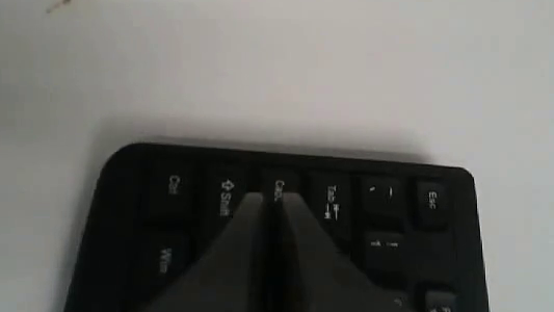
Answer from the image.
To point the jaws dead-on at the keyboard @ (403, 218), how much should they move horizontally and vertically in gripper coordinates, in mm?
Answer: 49 mm right and 27 mm down
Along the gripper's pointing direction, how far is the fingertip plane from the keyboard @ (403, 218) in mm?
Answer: 59 mm
